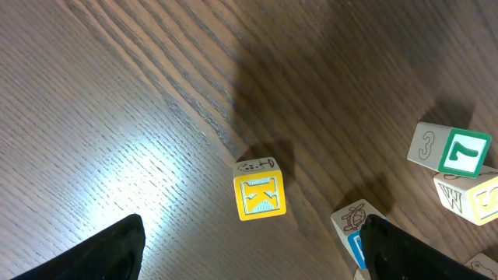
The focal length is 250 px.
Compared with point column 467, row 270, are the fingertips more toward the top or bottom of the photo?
top
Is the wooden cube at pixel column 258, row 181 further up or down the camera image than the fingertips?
up
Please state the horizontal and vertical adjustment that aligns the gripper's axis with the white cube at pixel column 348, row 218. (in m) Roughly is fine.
0.07 to the right / 0.06 down
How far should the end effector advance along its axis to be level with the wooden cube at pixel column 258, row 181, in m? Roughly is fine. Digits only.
0.06
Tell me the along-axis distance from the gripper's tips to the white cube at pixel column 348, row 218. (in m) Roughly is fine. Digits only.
0.07
